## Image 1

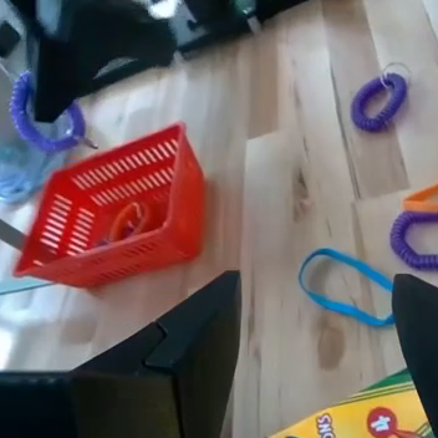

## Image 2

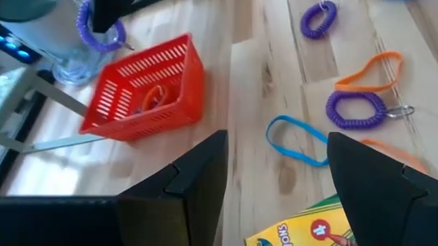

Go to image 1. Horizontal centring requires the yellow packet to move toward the left.
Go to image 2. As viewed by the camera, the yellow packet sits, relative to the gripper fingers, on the right.
